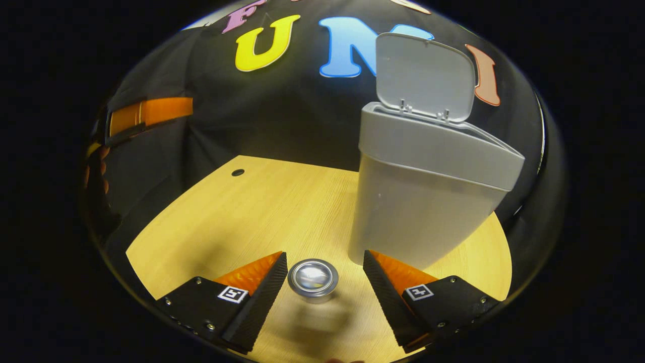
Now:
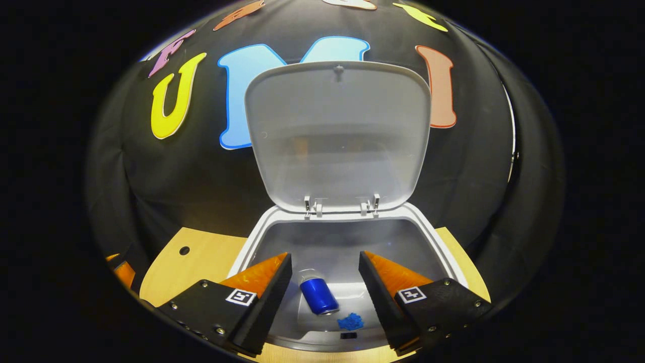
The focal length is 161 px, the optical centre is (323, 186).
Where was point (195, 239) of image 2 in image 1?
[252, 164]
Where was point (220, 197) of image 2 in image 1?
[301, 119]
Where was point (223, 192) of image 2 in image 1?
[307, 114]
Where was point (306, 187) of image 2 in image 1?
[405, 93]
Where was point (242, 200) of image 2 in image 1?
[323, 122]
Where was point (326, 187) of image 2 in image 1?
[417, 96]
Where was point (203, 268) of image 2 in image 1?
[257, 185]
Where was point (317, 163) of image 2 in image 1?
[414, 80]
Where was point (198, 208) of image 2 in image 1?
[269, 131]
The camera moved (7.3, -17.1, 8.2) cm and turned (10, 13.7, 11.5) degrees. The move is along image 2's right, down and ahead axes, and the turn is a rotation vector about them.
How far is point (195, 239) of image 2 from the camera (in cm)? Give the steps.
Same point in image 1: (252, 164)
Lens distortion: too large to triangulate
Depth ≈ 46.2 cm
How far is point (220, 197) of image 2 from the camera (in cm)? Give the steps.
Same point in image 1: (301, 119)
Lens distortion: too large to triangulate
Depth ≈ 40.3 cm
